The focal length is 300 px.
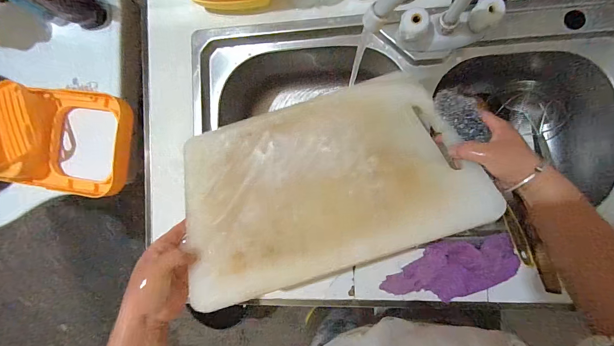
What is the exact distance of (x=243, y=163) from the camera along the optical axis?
0.455m

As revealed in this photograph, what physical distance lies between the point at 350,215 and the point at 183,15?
0.516 metres

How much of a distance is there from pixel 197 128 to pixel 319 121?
0.236 metres

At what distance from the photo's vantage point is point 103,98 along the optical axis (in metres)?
0.586

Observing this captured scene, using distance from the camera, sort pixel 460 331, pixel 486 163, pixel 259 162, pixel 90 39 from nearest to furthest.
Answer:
pixel 460 331, pixel 486 163, pixel 259 162, pixel 90 39

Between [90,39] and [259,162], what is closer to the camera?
[259,162]

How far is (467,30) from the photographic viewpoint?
1.541 feet

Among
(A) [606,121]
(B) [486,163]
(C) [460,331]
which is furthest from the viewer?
(A) [606,121]

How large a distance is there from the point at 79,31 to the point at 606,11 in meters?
0.931

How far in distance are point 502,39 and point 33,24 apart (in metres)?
0.895

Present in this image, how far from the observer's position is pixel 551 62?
524 millimetres

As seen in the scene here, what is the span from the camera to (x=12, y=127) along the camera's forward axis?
1.824 ft

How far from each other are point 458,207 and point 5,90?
0.781m

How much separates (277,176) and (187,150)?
0.536ft

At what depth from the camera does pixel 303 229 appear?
375 millimetres

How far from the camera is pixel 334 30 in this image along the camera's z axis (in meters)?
0.556

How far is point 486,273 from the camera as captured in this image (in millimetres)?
449

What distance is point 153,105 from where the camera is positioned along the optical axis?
57.3 cm

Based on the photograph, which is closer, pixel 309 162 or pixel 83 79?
pixel 309 162

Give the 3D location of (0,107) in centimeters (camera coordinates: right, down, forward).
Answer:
(-56.1, -12.0, 55.3)

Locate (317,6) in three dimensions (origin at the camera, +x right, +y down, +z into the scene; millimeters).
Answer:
(19, -296, 537)

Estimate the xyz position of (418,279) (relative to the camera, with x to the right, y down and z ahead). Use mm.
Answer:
(178, 170, 484)

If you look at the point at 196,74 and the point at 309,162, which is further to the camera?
the point at 196,74
